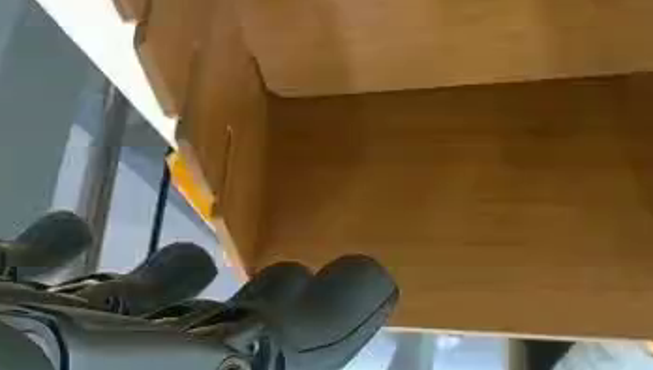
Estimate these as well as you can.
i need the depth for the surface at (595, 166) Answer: about 0.201 m
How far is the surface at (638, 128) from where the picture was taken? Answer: about 0.202 m
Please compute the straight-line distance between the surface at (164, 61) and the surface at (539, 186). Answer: about 0.093 m
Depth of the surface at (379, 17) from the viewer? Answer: about 0.204 m
